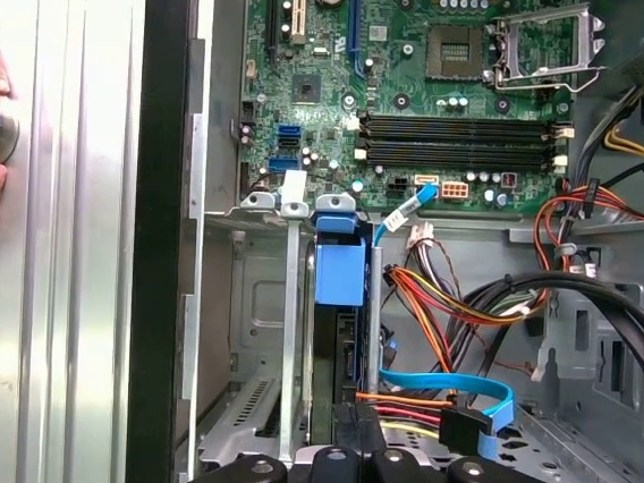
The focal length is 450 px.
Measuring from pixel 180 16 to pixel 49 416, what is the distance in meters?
0.342

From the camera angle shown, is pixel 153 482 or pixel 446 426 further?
pixel 153 482

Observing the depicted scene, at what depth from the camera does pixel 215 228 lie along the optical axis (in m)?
0.294

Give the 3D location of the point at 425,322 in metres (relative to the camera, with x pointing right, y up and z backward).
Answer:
(0.065, -0.051, -0.279)

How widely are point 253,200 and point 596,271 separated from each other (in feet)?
0.760

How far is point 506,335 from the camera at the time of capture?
0.345 m

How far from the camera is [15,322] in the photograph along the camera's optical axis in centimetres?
36.8

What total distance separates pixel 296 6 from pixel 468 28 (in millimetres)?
129

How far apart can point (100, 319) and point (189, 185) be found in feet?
0.763

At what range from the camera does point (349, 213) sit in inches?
7.76

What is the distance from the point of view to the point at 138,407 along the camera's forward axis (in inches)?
7.19

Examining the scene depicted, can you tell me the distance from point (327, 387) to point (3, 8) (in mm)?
410

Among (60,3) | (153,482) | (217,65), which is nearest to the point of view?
(153,482)

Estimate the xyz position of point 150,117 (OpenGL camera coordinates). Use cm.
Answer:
(-7.1, 5.1, -18.6)

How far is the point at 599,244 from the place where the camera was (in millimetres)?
289

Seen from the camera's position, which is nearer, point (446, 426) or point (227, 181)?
point (446, 426)

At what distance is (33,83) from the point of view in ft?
1.220

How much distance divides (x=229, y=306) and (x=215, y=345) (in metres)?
0.048

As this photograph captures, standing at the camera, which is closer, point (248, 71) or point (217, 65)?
point (217, 65)

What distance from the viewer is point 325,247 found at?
19.8cm

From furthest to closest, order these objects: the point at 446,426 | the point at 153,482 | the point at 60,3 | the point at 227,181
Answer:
the point at 60,3, the point at 227,181, the point at 153,482, the point at 446,426

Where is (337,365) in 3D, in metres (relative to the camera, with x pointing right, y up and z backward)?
(0.007, -0.056, -0.200)

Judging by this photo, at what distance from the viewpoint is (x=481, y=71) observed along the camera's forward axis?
33.5 cm
